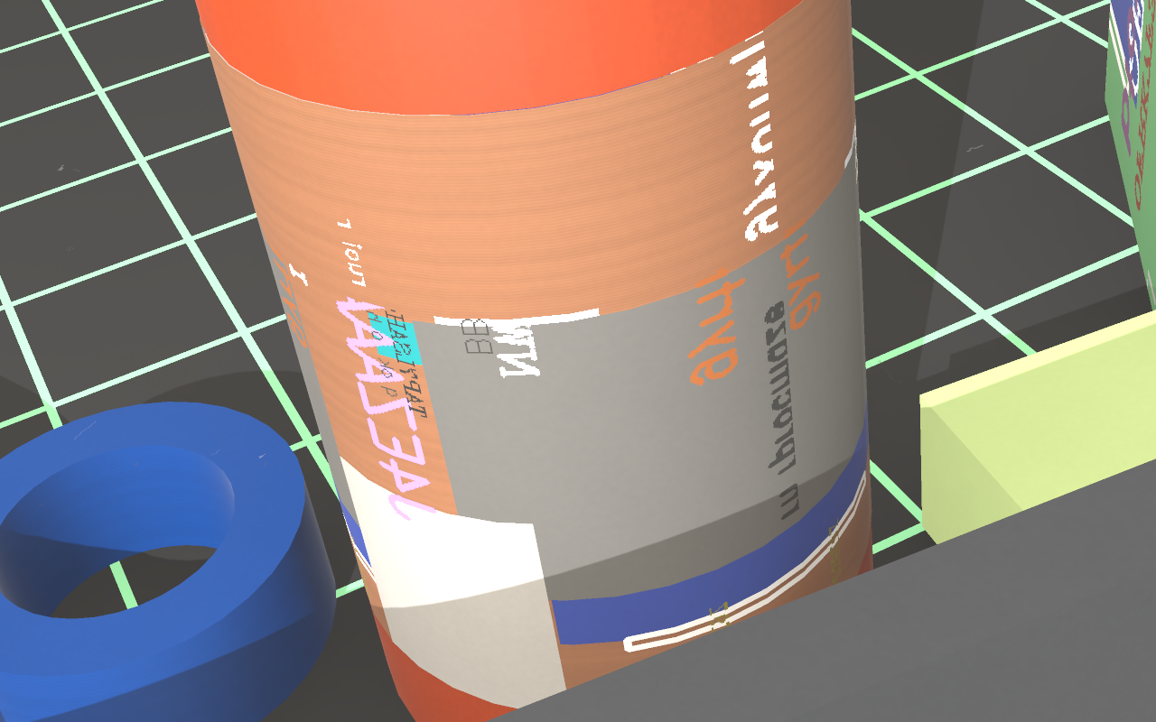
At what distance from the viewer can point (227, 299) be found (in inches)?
11.96

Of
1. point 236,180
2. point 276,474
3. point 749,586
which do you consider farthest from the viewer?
point 236,180

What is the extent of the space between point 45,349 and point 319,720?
0.10 meters

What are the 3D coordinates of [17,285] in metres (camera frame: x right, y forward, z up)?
(-0.098, 0.316, 0.013)

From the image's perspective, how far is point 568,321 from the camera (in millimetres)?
168

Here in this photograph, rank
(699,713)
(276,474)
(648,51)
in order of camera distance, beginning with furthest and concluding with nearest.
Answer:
(276,474)
(648,51)
(699,713)

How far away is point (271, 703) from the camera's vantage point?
22.9cm

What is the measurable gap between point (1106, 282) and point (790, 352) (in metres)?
0.11

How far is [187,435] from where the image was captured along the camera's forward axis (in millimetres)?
245

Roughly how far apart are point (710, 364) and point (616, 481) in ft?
0.05

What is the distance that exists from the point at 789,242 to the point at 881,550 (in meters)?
0.08

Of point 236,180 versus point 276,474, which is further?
point 236,180

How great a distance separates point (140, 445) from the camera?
24.5 centimetres

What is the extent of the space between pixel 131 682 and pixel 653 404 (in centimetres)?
8.0

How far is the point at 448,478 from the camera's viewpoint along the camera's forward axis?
0.18m

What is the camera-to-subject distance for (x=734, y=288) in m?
0.17

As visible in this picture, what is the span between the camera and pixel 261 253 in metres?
0.31

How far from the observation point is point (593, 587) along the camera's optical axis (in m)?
0.19

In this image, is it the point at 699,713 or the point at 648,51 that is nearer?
the point at 699,713

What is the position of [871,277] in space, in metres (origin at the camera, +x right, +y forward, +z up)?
(0.046, 0.285, 0.013)

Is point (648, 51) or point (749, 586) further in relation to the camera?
point (749, 586)

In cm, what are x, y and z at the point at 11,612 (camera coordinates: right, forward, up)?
(-7.0, 22.3, -3.1)

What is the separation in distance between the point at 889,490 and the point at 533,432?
0.279 ft
